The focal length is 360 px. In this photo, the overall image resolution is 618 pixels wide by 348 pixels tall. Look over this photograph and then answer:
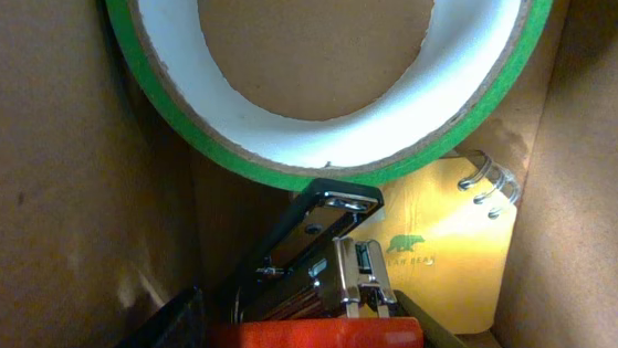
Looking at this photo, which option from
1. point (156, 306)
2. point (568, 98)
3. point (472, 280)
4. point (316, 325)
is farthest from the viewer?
point (472, 280)

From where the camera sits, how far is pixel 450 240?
0.457 feet

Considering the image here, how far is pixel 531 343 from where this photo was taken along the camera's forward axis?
0.136 m

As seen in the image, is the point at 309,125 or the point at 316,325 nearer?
the point at 316,325

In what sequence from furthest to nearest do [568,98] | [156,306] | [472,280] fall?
1. [472,280]
2. [568,98]
3. [156,306]

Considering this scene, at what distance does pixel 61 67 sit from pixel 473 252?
0.143 metres

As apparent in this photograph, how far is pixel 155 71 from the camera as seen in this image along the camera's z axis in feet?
0.246

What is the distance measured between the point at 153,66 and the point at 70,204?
3.3 centimetres

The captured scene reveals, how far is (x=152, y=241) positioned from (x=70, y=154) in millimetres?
41

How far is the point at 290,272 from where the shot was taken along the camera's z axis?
105 mm

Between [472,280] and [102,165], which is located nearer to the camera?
[102,165]

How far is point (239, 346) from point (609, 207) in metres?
0.109

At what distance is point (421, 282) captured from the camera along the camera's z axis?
145 millimetres

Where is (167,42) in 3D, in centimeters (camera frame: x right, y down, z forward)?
(-3.3, -3.1, 8.3)

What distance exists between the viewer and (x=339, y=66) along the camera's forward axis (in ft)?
0.415

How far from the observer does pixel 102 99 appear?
0.236 ft

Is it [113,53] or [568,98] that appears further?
[568,98]

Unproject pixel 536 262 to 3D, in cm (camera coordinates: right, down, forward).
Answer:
(8.3, 3.2, 13.4)

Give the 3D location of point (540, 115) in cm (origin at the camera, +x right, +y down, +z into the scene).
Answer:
(8.6, -2.2, 13.6)

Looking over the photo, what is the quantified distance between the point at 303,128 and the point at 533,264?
99 mm

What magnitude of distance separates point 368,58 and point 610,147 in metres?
0.077

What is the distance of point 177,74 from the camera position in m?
0.081

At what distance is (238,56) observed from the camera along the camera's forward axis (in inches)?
4.86
